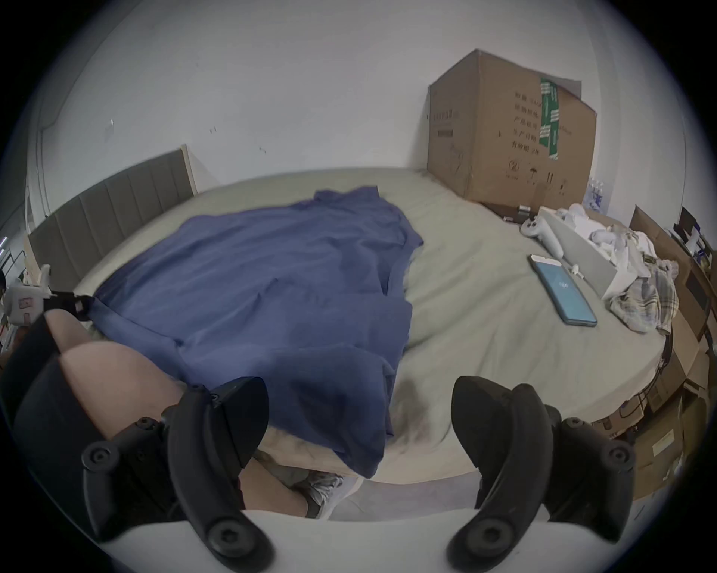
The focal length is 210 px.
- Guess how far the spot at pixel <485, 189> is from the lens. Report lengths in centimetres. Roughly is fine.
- The spot at pixel <485, 189> sits about 53 centimetres away.
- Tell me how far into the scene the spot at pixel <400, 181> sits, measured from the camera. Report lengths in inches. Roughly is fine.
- Depth: 28 inches.
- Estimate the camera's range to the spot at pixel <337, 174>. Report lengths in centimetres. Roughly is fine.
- Somewhere near 87 centimetres.
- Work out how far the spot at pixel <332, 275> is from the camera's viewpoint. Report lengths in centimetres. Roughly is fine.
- 26 centimetres from the camera.
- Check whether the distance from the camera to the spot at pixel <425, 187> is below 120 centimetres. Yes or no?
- yes
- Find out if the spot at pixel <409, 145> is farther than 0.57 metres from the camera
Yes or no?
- yes
